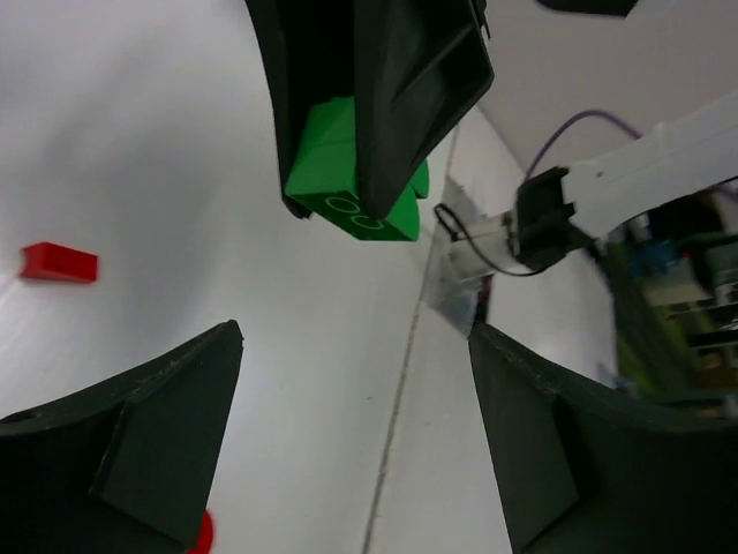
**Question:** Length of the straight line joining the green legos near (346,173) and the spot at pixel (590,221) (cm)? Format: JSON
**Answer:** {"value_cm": 35.4}

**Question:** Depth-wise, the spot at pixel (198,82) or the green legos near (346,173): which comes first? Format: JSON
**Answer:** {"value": "green legos near (346,173)"}

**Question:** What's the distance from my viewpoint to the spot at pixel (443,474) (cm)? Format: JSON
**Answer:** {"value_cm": 44.9}

